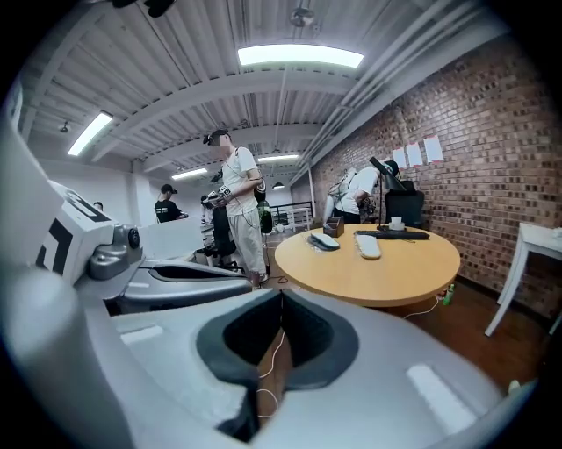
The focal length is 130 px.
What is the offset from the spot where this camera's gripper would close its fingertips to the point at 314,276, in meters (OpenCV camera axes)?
(0.114, 0.122, 0.317)

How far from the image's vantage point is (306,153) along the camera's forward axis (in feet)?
13.223

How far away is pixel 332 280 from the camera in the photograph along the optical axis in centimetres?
38.3

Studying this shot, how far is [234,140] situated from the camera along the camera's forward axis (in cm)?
269.0

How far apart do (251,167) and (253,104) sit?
2.000m

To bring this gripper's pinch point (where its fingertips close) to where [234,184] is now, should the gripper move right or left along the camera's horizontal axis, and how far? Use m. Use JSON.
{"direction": "left", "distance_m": 0.446}

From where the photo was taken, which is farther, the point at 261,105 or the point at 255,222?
the point at 261,105

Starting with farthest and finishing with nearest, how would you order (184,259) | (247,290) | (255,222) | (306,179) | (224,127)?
(306,179) > (224,127) > (255,222) > (184,259) > (247,290)

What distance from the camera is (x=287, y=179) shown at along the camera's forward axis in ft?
16.872

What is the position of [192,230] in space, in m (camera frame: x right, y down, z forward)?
(-0.633, 0.036, 0.824)

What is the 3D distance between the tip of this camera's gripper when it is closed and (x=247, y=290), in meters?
0.026

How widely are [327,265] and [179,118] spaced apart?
3367 mm

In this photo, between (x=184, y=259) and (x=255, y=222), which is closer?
(x=184, y=259)

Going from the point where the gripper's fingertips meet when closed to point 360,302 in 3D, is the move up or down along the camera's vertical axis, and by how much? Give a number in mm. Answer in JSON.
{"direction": "down", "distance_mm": 144}

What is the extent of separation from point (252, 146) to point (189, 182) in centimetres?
302.9

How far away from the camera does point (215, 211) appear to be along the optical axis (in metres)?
1.559

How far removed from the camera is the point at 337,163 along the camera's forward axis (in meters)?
3.126

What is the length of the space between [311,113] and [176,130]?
301.9cm

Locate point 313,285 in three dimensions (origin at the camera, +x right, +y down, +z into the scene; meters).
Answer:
(0.094, 0.184, 0.376)

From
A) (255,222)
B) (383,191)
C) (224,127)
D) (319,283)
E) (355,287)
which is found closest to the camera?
(355,287)

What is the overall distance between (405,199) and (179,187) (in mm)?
6312

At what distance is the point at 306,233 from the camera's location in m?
1.046

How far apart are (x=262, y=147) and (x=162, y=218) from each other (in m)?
3.476

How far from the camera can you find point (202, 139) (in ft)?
8.559

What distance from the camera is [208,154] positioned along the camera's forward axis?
11.784ft

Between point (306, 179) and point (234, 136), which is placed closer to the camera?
point (234, 136)

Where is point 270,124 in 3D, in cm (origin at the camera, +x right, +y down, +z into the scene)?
(-28.8, -242.4, 271.1)
